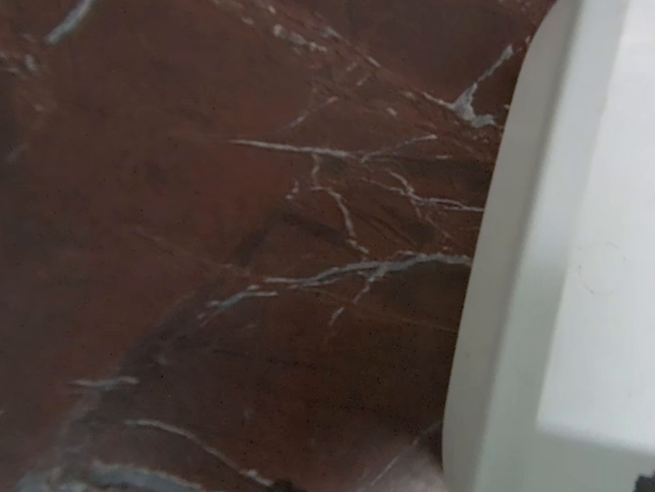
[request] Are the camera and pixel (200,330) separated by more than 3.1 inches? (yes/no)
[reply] yes
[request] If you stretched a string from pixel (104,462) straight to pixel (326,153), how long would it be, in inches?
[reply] 2.9 inches
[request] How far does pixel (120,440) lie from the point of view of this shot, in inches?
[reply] 5.0 inches
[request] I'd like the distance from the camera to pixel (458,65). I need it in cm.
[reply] 11.8 centimetres
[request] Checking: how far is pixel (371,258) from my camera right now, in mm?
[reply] 122 millimetres
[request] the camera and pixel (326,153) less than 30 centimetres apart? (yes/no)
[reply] yes
